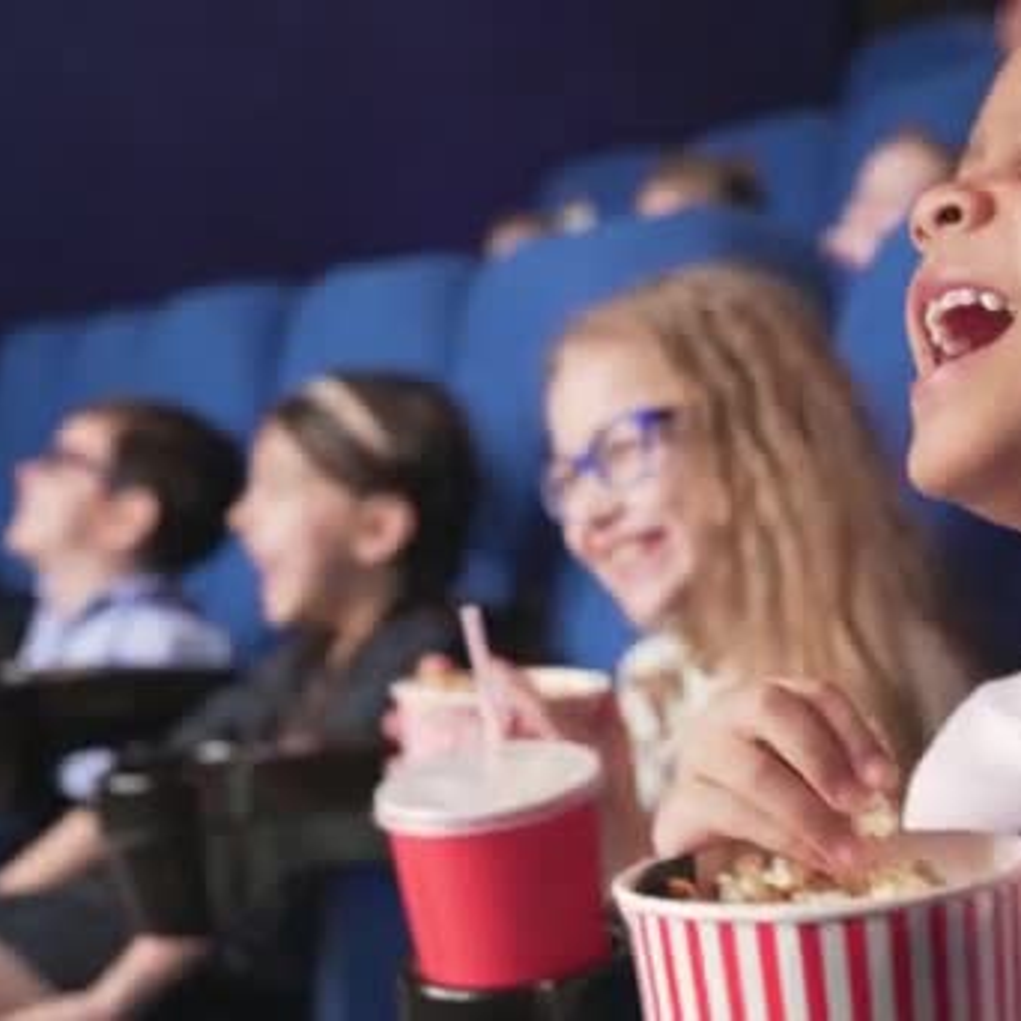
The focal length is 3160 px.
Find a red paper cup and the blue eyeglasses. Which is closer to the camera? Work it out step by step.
Red paper cup: pixel (500, 864), depth ~ 124.0 cm
Blue eyeglasses: pixel (610, 458), depth ~ 166.6 cm
Depths: 124.0 < 166.6
Closer: red paper cup
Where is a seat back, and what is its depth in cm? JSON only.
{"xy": [210, 386], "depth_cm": 312.8}
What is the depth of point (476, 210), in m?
4.15
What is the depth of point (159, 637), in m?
2.38
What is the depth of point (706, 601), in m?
1.63
